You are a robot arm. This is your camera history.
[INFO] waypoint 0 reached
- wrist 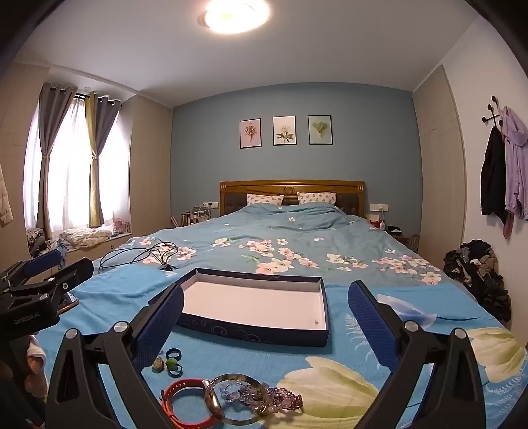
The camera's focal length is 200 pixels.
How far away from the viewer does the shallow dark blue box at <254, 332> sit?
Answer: 0.26 meters
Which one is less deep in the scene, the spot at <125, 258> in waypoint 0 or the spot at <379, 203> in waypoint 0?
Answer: the spot at <125, 258> in waypoint 0
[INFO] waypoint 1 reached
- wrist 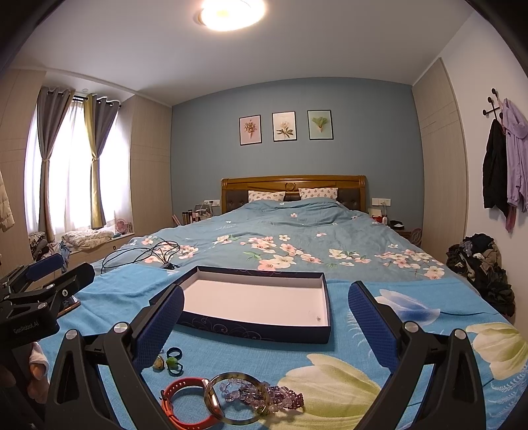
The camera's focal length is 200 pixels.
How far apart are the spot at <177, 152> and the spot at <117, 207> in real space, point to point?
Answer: 1.22 meters
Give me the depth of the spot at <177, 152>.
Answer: 2.76 meters
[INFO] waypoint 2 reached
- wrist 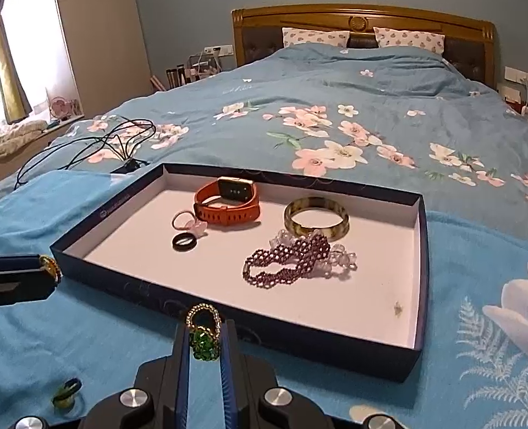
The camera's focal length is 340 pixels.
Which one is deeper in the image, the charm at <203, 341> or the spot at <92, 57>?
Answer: the spot at <92, 57>
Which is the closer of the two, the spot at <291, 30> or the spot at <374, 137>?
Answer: the spot at <374, 137>
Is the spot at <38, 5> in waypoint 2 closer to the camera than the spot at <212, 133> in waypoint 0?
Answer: yep
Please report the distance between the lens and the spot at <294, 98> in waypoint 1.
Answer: 2.19 meters
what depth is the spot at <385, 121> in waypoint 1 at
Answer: 1.94 meters
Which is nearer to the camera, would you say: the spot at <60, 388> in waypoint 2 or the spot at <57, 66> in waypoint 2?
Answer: the spot at <60, 388> in waypoint 2
